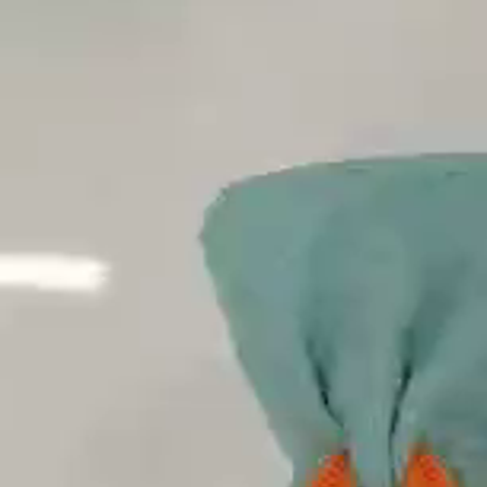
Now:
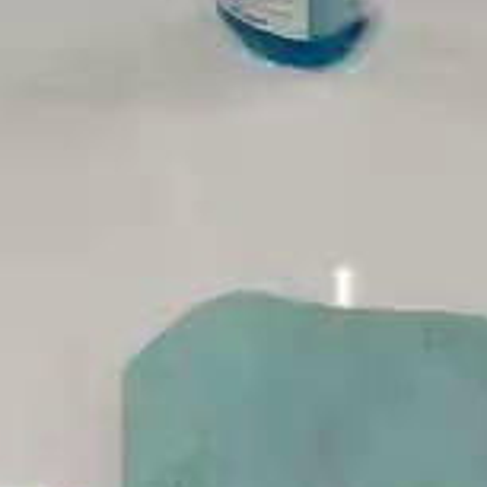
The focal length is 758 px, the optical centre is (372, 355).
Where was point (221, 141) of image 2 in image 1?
[298, 29]
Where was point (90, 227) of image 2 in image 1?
[168, 146]
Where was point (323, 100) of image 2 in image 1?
out of view
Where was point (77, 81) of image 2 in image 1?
out of view
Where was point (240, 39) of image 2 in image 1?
out of view
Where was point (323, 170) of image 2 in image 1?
[414, 71]
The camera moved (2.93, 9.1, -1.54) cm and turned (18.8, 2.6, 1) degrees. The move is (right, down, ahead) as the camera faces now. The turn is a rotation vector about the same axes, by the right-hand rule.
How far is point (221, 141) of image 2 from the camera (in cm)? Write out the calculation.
In image 1: (298, 29)
Lens distortion: small
Without the rotation = (298, 29) rotated by (-18.8, -2.6, -1) degrees = (267, 296)
Disparity in y = 296 - 141 = 155 px
Pixels from centre = 296 - 355 = -59 px
Depth = (focal length * move down - pixels from centre * move ahead) / disparity = (758 * 9.1 - (-59) * (-1.54)) / 155 = (6897.8 - 90.86) / 155 = 6806.94 / 155 = 43.9 cm
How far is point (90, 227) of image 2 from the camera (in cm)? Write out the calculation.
In image 1: (168, 146)
Lens distortion: small
Without the rotation = (168, 146) rotated by (-18.8, -2.6, -1) degrees = (137, 403)
Disparity in y = 403 - 227 = 176 px
Pixels from centre = 403 - 355 = 48 px
Depth = (focal length * move down - pixels from centre * move ahead) / disparity = (758 * 9.1 - 48 * (-1.54)) / 176 = (6897.8 - (-73.92)) / 176 = 6971.72 / 176 = 39.6 cm
